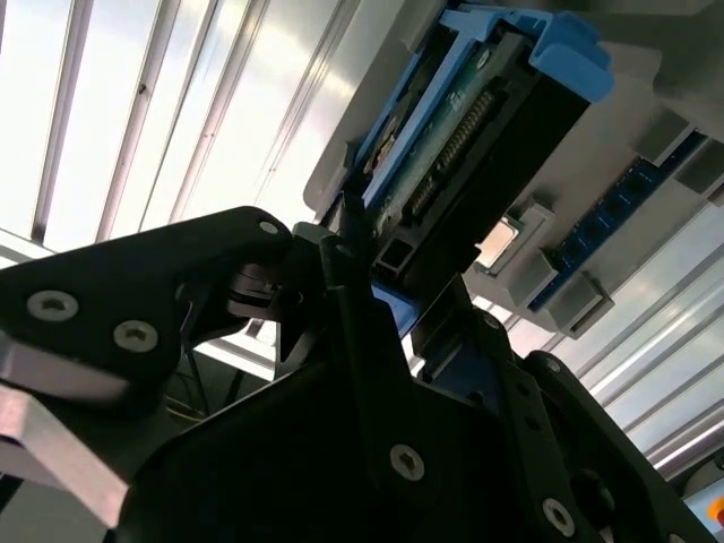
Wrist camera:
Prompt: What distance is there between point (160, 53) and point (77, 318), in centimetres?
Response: 22.5 cm.

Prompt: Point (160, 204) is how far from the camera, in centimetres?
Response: 28.9 cm.

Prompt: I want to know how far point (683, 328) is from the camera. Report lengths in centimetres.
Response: 32.4 cm.

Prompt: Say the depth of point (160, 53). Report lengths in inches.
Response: 9.5 in.

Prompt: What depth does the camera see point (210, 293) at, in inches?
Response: 3.9 in.

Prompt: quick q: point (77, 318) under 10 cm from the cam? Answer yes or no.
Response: Yes.

